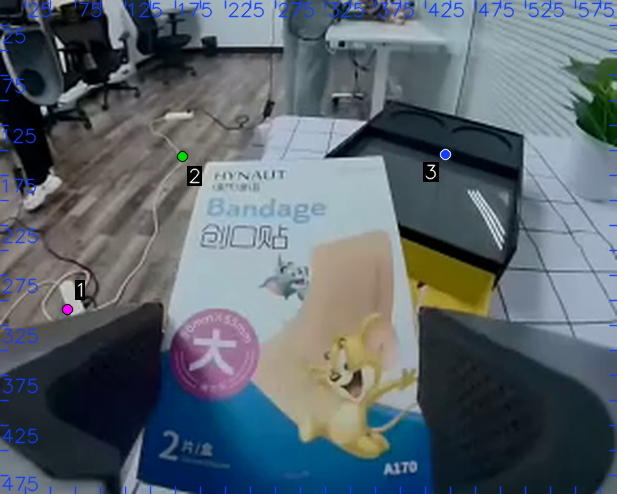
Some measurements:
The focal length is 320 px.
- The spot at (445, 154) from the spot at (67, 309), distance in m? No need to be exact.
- 1.4 meters
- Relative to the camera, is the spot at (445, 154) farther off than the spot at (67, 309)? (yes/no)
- no
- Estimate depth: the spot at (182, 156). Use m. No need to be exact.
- 1.9 meters
